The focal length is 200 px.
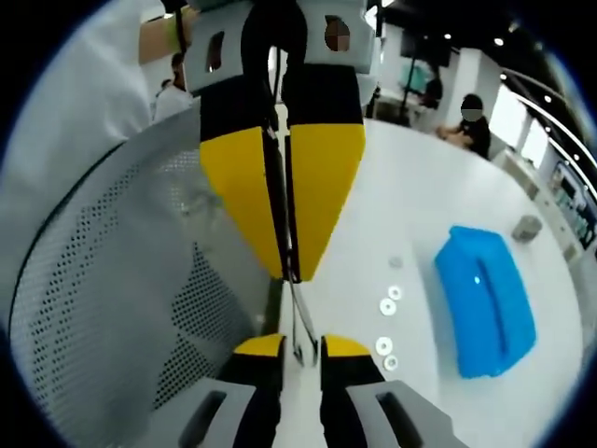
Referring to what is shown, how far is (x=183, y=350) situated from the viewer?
0.119 metres

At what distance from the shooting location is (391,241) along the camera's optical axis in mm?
225

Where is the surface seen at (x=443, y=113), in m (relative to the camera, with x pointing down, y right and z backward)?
(-2.501, 2.848, -2.571)

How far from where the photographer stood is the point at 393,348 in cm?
14.5

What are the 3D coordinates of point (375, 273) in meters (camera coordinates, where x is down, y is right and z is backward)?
(0.037, 0.078, -0.196)

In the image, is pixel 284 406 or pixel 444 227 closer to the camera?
pixel 284 406

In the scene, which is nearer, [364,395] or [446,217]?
[364,395]

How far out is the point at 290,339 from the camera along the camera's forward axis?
0.495 feet

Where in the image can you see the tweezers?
(304,319)

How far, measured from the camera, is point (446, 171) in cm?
38.1

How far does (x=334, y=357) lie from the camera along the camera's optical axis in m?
0.077

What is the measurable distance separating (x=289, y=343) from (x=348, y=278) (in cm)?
8.6

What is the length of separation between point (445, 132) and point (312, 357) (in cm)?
220.5

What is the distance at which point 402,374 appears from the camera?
12.7 cm

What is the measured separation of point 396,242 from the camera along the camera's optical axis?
0.224m

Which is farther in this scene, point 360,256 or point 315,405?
point 360,256

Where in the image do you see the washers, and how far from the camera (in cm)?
(387, 306), 17.2 cm

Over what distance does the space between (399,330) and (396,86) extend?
4.180m

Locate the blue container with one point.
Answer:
[485, 299]

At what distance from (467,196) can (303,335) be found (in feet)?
1.463
